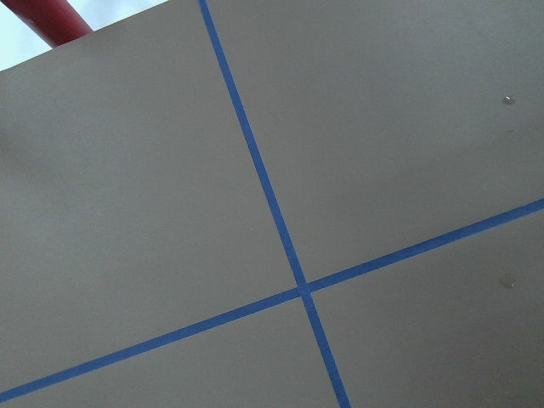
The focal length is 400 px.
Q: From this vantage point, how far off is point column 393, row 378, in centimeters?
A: Looks like 37.5cm.
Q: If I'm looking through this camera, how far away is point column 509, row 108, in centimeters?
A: Roughly 41.4cm.
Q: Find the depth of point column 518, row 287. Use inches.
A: 14.8in.
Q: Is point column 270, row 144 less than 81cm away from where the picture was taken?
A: yes
